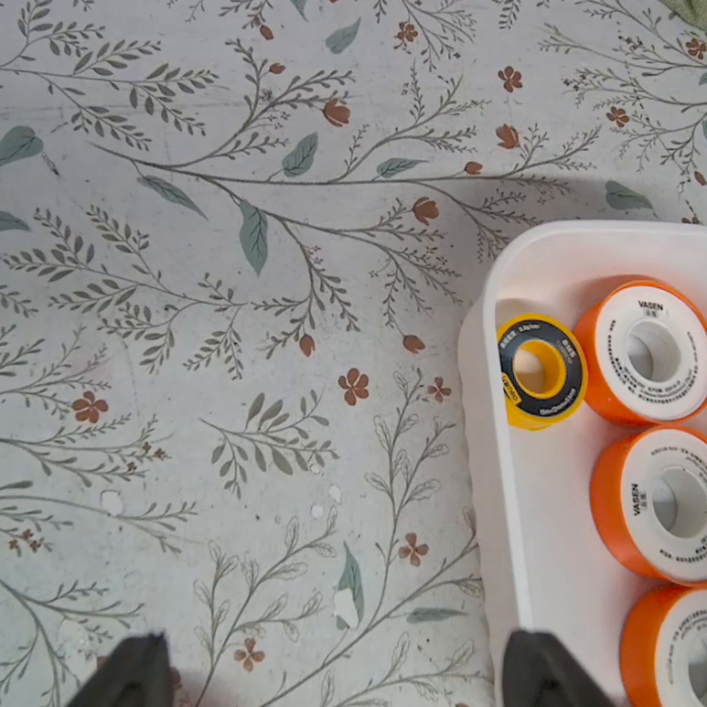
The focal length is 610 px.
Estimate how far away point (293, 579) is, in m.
0.280
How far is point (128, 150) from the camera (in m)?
0.320
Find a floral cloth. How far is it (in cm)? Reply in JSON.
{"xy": [39, 158], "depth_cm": 31.1}
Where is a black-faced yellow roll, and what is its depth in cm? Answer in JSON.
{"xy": [539, 349], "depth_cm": 32.1}
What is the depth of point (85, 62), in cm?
32.9
